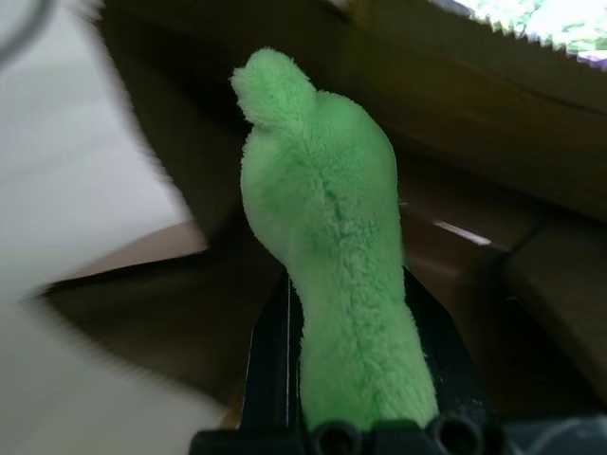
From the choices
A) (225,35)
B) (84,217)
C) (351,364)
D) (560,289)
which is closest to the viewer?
(351,364)

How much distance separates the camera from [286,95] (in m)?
0.07

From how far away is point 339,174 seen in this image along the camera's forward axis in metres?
0.07

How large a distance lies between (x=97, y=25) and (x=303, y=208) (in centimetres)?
5.8

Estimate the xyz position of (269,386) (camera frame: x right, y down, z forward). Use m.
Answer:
(-0.004, 0.024, 0.056)

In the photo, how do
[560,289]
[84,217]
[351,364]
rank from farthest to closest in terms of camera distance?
[84,217] > [560,289] > [351,364]

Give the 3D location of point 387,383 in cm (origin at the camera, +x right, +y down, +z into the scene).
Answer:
(1.2, 2.1, 5.0)

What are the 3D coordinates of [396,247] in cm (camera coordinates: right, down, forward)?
(1.7, 0.3, 6.5)

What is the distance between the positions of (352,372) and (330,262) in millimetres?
17

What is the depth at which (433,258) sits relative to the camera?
120 millimetres

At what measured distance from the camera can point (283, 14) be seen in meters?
0.07

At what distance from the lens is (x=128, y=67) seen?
81 mm

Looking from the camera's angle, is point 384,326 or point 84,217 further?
point 84,217

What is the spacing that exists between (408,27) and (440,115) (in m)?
0.05

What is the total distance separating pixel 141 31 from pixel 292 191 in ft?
0.16

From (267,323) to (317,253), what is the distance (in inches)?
0.63

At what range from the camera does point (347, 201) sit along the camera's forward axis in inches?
2.49

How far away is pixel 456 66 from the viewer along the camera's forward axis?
72mm

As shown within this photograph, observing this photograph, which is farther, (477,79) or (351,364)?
(477,79)

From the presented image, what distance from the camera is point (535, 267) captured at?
10.8 cm

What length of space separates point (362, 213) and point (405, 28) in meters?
0.04

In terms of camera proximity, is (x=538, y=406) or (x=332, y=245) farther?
(x=538, y=406)

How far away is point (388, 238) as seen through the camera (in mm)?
64
